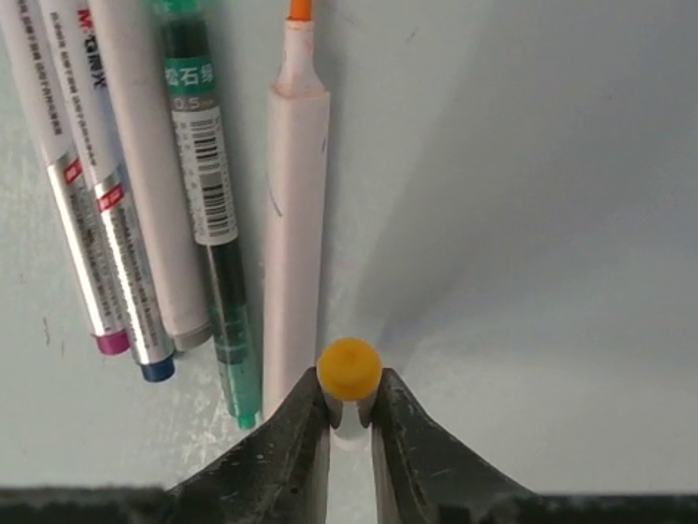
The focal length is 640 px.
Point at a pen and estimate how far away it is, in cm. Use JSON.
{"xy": [296, 94], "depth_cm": 12.1}
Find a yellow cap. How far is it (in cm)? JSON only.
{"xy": [348, 367], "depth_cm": 12.5}
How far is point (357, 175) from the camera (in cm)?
13.6
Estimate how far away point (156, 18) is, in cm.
12.1
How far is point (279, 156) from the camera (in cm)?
12.7
